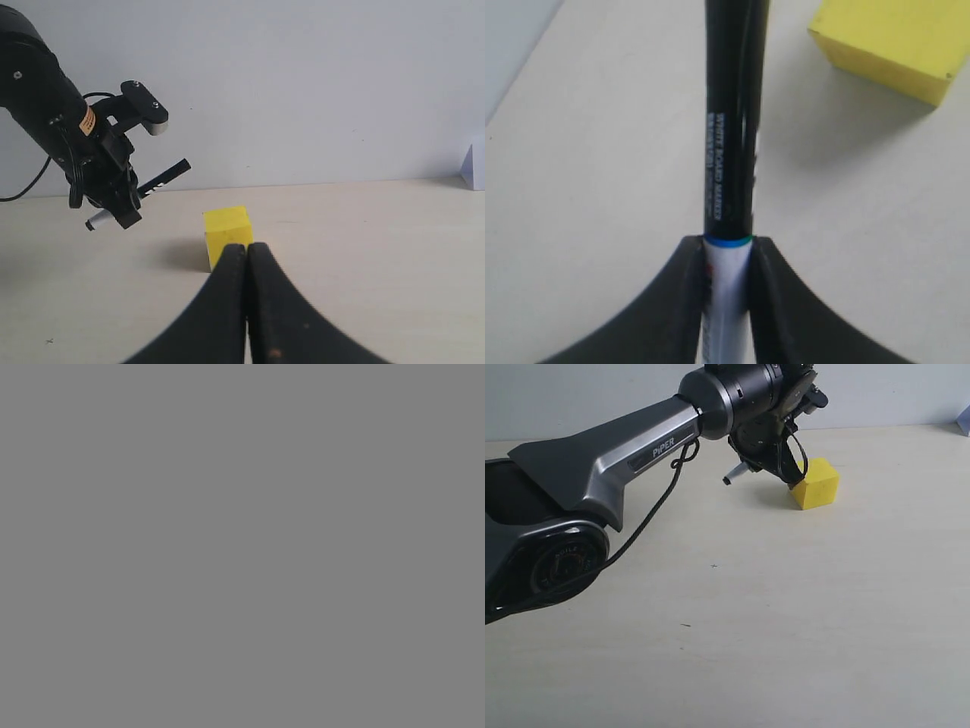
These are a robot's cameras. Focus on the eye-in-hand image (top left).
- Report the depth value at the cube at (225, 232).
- 438 millimeters
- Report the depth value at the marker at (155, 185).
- 434 millimeters
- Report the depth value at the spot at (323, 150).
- 680 millimeters
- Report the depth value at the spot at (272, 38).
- 625 millimeters
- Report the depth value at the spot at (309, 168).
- 695 millimeters
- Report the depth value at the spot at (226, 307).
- 80 millimeters
